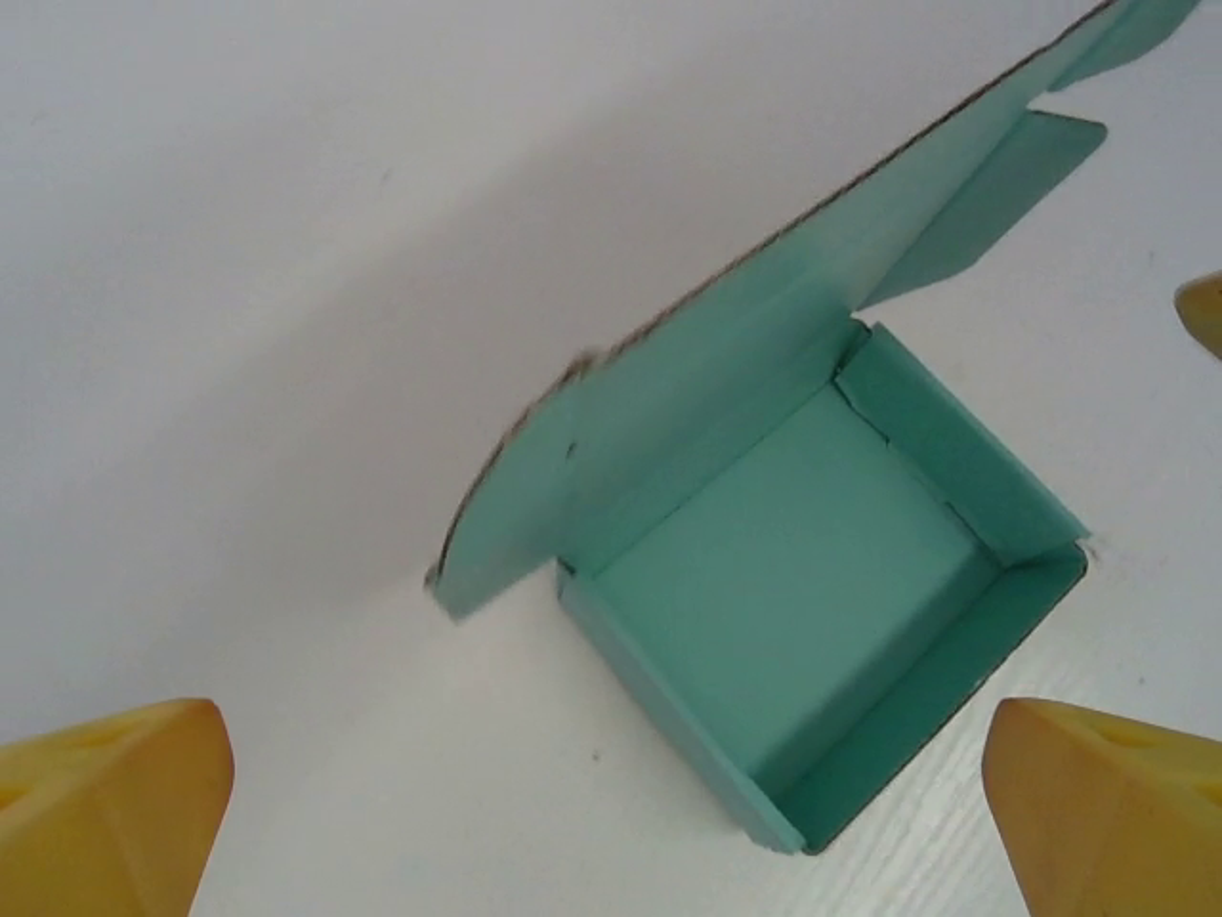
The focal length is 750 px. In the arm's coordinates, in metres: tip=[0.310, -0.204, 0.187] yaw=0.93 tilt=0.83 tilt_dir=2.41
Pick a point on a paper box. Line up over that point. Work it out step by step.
Paper box: pixel (804, 554)
Going straight down, the gripper lands at: (570, 741)
Offset right in the image ~ 0.086 m
Offset up in the image ~ 0.065 m
Image right, in the arm's axes = (cos(yaw), sin(yaw)) = (cos(0.93), sin(0.93)) = (0.598, 0.802)
Image up, in the arm's axes = (-sin(yaw), cos(yaw)) = (-0.802, 0.598)
Move = offset right * image right + offset up * image up = 0.086 * (0.598, 0.802) + 0.065 * (-0.802, 0.598) = (-0.001, 0.108) m
Target = tip + move = (0.310, -0.204) + (-0.001, 0.108) = (0.309, -0.096) m
Distance to move = sqrt((-0.001)**2 + 0.108**2) = 0.108 m
Already lined up (within 0.02 m)? 0.108 >= 0.02, so no
